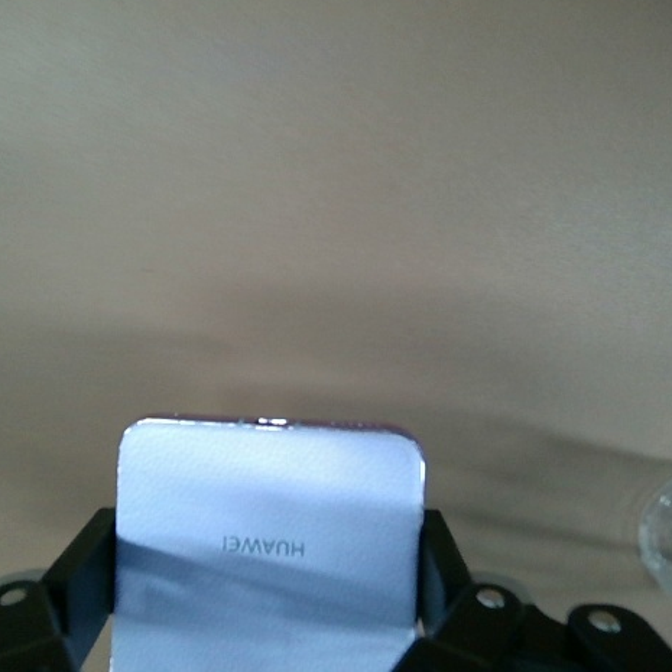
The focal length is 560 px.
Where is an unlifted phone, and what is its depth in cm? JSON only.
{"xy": [268, 531], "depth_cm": 13.4}
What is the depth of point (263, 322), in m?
0.230
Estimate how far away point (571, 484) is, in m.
0.255
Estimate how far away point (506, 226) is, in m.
0.228
